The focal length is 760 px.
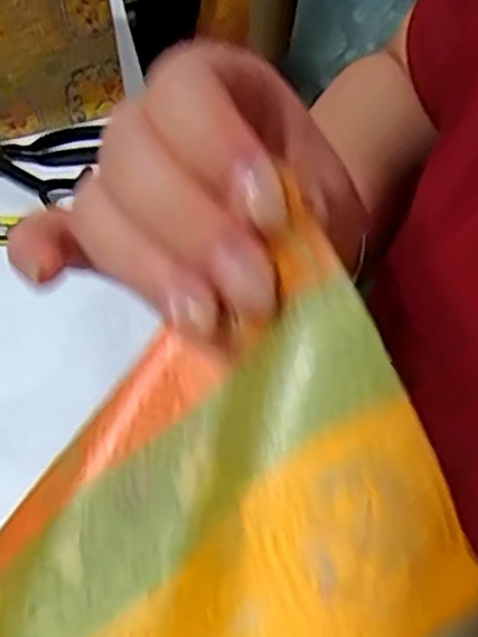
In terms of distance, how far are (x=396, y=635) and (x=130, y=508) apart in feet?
0.220

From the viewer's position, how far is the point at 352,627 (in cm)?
15.5

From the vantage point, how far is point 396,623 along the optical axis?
15.7 centimetres

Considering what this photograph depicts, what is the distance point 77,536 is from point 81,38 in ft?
1.573

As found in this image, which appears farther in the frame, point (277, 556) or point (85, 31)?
point (85, 31)

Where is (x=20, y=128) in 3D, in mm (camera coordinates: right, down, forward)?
(-175, -152, 608)

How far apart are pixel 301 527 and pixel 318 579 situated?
11 mm

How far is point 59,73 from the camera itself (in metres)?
0.582

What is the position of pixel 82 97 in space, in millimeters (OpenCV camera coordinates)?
(-125, -173, 607)

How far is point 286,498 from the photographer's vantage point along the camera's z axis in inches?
6.37

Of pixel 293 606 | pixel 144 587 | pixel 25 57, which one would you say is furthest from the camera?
pixel 25 57

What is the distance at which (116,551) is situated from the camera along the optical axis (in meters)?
0.177

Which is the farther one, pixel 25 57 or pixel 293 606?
pixel 25 57

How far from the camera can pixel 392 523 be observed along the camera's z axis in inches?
6.31

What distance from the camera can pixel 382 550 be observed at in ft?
0.522

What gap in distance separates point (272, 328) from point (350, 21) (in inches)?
52.42

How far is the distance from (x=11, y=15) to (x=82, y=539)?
1.527 feet

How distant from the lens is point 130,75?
0.621 m

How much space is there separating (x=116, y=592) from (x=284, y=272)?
86 millimetres

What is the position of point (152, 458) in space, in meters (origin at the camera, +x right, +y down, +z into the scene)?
(-0.021, 0.035, 0.183)

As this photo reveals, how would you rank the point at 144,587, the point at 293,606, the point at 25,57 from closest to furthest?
the point at 293,606, the point at 144,587, the point at 25,57

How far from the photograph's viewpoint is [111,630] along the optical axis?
0.571ft
